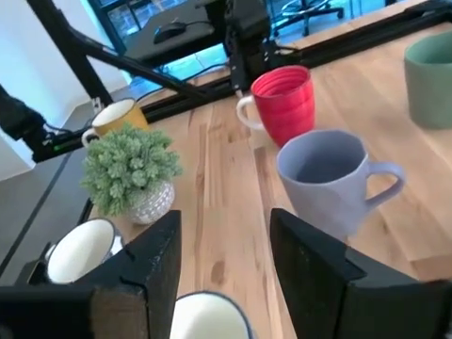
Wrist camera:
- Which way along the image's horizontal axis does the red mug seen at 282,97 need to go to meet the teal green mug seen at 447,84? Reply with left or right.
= right
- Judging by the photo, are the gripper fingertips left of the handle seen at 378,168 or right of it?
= left
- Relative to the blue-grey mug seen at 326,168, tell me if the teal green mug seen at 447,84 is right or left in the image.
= right
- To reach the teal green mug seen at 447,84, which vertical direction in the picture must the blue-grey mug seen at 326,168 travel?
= up
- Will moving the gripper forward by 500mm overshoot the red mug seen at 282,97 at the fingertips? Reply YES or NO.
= YES
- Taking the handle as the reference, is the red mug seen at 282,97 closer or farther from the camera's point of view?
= farther
